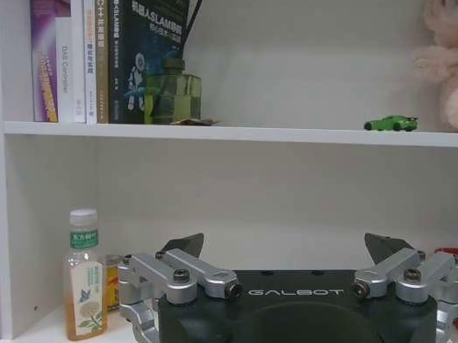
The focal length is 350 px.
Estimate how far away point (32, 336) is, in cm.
55.5
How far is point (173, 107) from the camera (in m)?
0.60
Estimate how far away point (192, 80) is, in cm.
59.1
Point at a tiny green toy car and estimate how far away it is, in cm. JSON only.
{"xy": [390, 124], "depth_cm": 51.9}
